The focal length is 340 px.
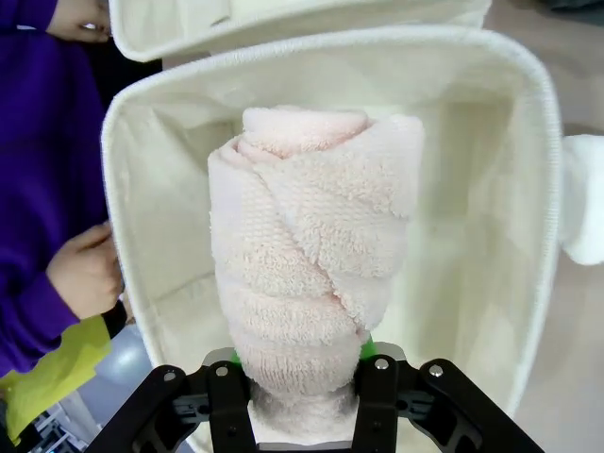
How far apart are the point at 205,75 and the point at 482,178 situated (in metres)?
0.178

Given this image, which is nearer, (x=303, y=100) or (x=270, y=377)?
(x=270, y=377)

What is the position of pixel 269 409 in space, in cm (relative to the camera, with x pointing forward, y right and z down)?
(11.1, -1.1, 6.3)

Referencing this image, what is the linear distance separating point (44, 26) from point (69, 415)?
4204 mm

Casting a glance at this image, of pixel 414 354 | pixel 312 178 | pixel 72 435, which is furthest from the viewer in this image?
pixel 72 435

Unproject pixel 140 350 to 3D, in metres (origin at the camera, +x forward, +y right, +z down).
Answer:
(1.818, -0.964, 0.711)

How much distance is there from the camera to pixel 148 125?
0.620 ft

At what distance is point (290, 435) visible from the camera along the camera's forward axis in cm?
11.2

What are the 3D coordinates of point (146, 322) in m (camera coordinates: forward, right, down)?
(0.203, -0.100, 0.059)

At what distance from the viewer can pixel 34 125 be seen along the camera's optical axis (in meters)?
0.300

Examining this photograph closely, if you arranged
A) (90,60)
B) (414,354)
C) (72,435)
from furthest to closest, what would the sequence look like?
(72,435)
(90,60)
(414,354)

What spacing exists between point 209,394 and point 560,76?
290 mm

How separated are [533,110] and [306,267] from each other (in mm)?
107

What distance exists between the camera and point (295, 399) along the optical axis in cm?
10.7

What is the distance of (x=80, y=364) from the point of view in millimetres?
1226

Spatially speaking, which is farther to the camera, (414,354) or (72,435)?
(72,435)

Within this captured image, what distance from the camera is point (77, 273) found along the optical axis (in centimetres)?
33.5

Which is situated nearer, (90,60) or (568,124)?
(568,124)

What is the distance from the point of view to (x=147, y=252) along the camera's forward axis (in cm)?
20.2

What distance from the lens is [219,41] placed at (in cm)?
15.7

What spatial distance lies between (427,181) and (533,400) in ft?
0.847

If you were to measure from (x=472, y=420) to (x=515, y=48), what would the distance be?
0.404 ft

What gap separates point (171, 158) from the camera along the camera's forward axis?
21.3 centimetres
